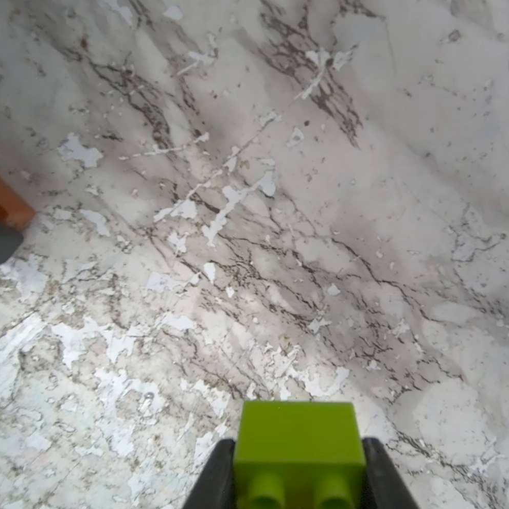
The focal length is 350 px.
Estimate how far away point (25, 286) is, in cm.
15.1
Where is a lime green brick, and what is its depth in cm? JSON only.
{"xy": [299, 461], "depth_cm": 7.9}
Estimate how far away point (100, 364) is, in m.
0.164
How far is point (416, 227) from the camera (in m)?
0.192
